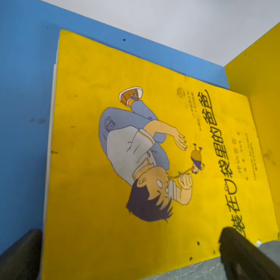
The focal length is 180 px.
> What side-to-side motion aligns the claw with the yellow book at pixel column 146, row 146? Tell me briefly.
About 0.015 metres to the right.
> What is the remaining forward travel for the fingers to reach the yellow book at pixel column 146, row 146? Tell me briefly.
About 0.053 metres, forward only.
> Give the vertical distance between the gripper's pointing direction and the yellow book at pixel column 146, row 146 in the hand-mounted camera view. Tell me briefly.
Moving 0.024 metres up aligns it.
